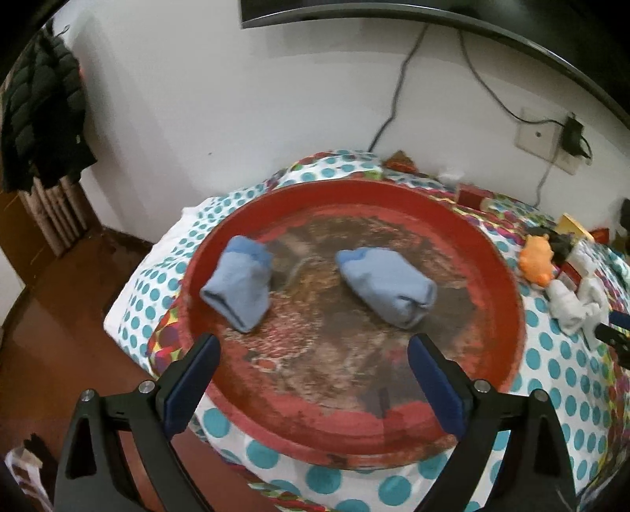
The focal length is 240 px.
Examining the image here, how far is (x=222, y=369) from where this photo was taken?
17.5cm

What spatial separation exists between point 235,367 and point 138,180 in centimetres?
106.7

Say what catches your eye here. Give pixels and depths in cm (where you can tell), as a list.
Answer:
- spotted cloth [551,355]
- red tray [508,283]: 18.5 cm

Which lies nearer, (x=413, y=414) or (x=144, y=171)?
(x=413, y=414)

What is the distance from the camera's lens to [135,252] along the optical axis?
1.30 metres

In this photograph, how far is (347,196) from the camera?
1.082 feet

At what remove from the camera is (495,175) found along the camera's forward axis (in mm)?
359

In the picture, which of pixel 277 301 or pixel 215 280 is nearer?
pixel 215 280

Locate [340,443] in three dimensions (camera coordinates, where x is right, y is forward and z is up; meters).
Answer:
(0.018, 0.133, -0.119)

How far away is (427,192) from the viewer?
1.212 feet

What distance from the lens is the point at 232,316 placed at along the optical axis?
191 mm

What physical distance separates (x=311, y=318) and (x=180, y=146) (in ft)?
2.36

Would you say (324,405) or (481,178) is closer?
(324,405)

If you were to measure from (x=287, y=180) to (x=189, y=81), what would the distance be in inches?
18.21

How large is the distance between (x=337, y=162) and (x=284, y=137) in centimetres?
18.6

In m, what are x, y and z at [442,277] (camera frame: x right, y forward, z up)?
(0.139, 0.238, -0.010)

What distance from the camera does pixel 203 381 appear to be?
8.4 cm

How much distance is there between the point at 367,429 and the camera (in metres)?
0.14
